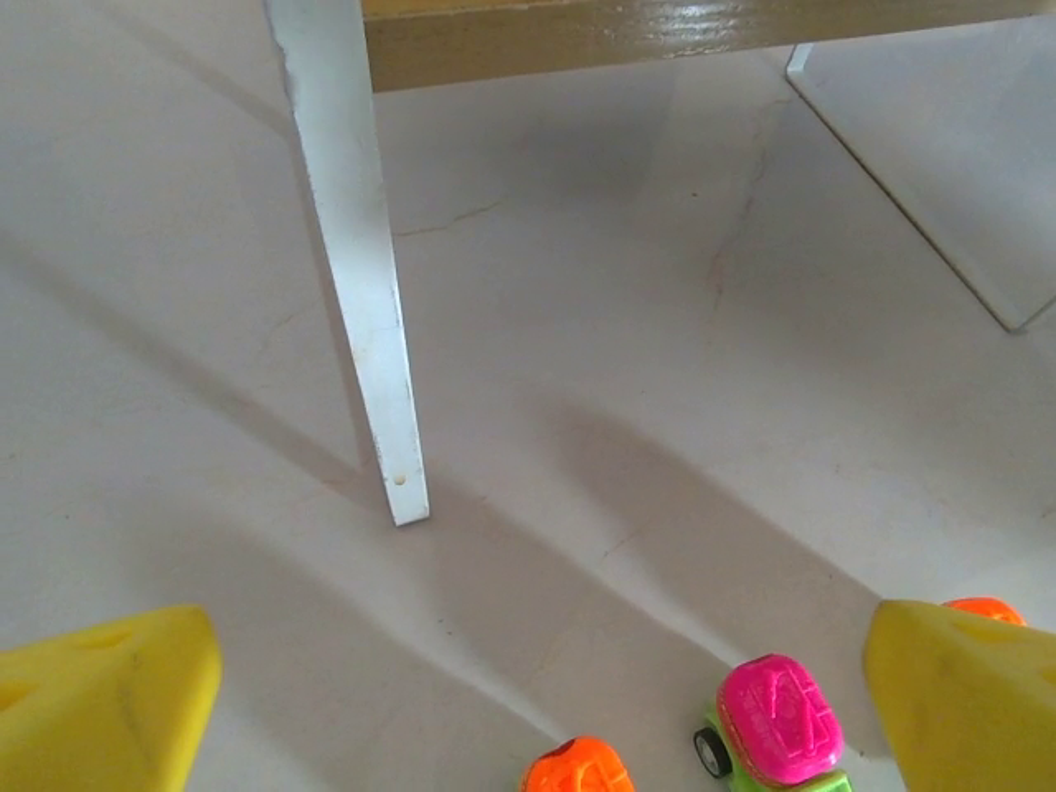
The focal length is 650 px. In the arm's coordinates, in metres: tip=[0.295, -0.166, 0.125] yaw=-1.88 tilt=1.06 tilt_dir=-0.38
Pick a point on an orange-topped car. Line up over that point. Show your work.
Orange-topped car: at (584, 766)
Spot straight below the gripper: (492, 737)
Error right in the picture ≈ 0.020 m
Error up in the picture ≈ -0.009 m
Picture right, in the arm's axes = (cos(yaw), sin(yaw)) = (cos(-1.88), sin(-1.88)) = (-0.304, -0.953)
Picture up, in the arm's axes = (-sin(yaw), cos(yaw)) = (0.953, -0.304)
Move = error right × picture right + error up × picture up = 0.020 × (-0.304, -0.953) + (-0.009) × (0.953, -0.304) = (-0.015, -0.016) m
Goal = tip + move = (0.295, -0.166) + (-0.015, -0.016) = (0.280, -0.182) m
Length of the move = √((-0.015)² + (-0.016)²) = 0.022 m
Lined up before the move (within 0.02 m)? 0.022 ≥ 0.02, so no
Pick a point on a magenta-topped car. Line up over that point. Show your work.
Magenta-topped car: at (771, 735)
Spot straight below the gripper: (492, 737)
Error right in the picture ≈ 0.068 m
Error up in the picture ≈ -0.002 m
Picture right, in the arm's axes = (cos(yaw), sin(yaw)) = (cos(-1.88), sin(-1.88)) = (-0.304, -0.953)
Picture up, in the arm's axes = (-sin(yaw), cos(yaw)) = (0.953, -0.304)
Move = error right × picture right + error up × picture up = 0.068 × (-0.304, -0.953) + (-0.002) × (0.953, -0.304) = (-0.023, -0.064) m
Goal = tip + move = (0.295, -0.166) + (-0.023, -0.064) = (0.272, -0.230) m
Length of the move = √((-0.023)² + (-0.064)²) = 0.068 m
Lined up before the move (within 0.02 m)? 0.068 ≥ 0.02, so no
